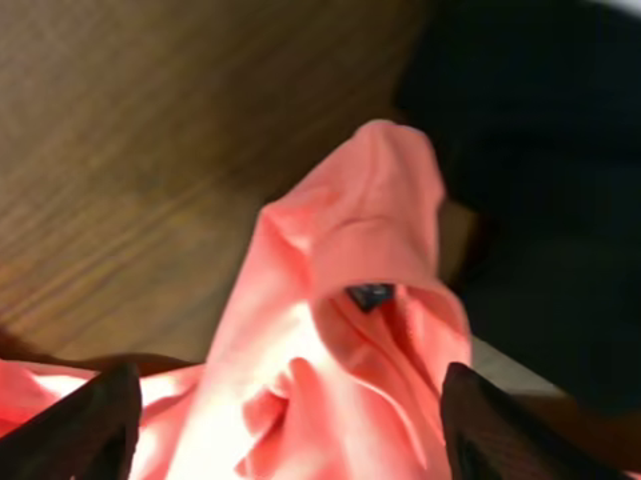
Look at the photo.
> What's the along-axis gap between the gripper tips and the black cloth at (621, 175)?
1.8 in or so.
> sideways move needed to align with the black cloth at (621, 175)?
3.7 in to the right, roughly.
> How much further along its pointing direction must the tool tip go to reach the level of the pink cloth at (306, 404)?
Around 1.3 in to go.
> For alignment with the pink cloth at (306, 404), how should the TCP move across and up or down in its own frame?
Shift 0.2 in to the right and 1.4 in down.
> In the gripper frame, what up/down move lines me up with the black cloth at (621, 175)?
It's 1.5 in up.
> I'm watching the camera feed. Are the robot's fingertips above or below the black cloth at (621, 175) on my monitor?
In the picture, the robot's fingertips are below the black cloth at (621, 175).
